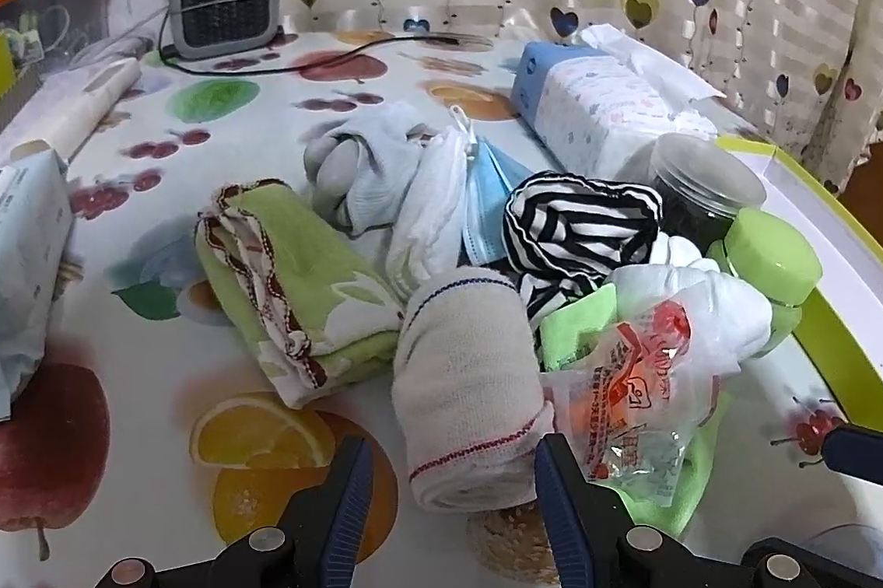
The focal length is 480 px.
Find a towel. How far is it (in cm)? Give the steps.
Pixel: (467, 397)
Opposite edges: (394, 407), (538, 376)
Span in the image = sqrt((538 - 394)^2 + (407 - 376)^2) = 147 px
Real span ≈ 4.4 cm
Distance = focal length * real span / span in the image = 480 * 4.4 / 147 = 14.4 cm
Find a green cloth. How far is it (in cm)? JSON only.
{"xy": [571, 330], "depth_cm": 16.8}
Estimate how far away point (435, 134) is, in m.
0.23
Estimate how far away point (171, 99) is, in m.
0.34
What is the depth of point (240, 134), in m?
0.29
